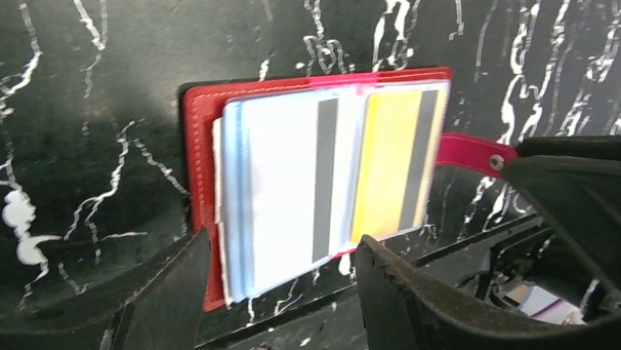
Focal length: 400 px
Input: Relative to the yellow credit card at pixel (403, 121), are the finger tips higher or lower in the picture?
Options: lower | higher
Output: lower
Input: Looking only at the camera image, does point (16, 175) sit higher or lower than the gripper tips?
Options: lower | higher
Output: higher
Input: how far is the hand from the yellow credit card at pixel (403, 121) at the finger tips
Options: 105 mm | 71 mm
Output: 105 mm
